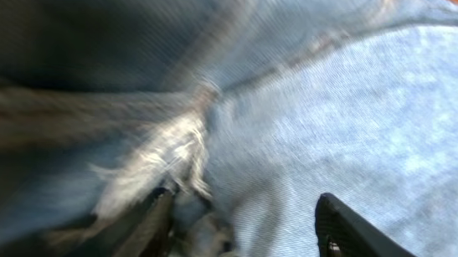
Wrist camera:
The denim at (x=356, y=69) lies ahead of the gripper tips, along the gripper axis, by 11 cm.
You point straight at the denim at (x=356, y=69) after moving 8 cm right and 1 cm up.
